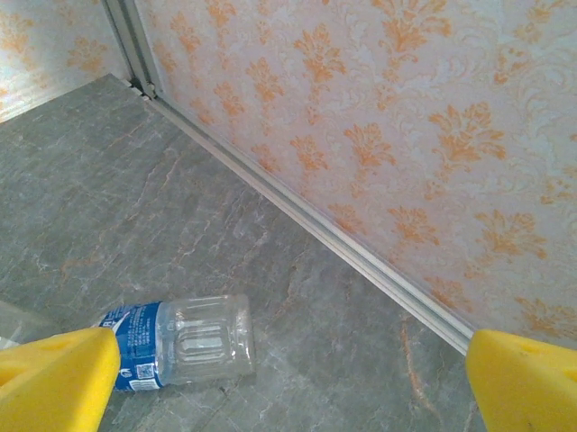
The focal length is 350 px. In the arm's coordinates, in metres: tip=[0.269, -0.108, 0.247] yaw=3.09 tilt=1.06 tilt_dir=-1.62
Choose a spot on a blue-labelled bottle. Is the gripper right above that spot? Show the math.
Blue-labelled bottle: pixel (180, 341)
Where the gripper would land: (294, 419)
Offset right in the picture ≈ -0.088 m
Offset up in the picture ≈ 0.049 m
Picture right, in the arm's axes = (cos(yaw), sin(yaw)) = (cos(3.09), sin(3.09)) = (-0.999, 0.052)
Picture up, in the arm's axes = (-sin(yaw), cos(yaw)) = (-0.052, -0.999)
Move = offset right * picture right + offset up * picture up = -0.088 * (-0.999, 0.052) + 0.049 * (-0.052, -0.999) = (0.085, -0.054) m
Goal = tip + move = (0.269, -0.108) + (0.085, -0.054) = (0.354, -0.162) m
Length of the move = sqrt(0.085^2 + (-0.054)^2) = 0.101 m
Lined up (within 0.02 m)? 0.101 >= 0.02, so no
